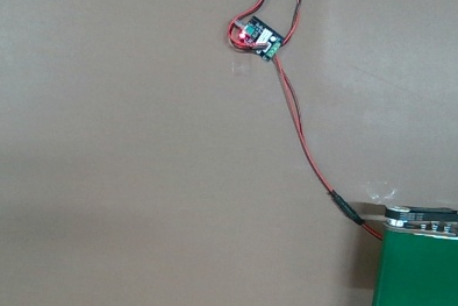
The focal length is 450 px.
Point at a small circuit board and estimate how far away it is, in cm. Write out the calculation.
Location: (258, 34)
Opposite edges: (246, 26), (276, 50)
Apparent size = √((276 - 246)² + (50 - 26)²) = 38 px
Actual size ≈ 4.8 cm
Depth = focal length · actual size / apparent size = 450 · 4.8 / 38 = 56.8 cm
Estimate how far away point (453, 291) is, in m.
0.536
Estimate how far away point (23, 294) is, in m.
0.606
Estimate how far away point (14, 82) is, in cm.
57.3
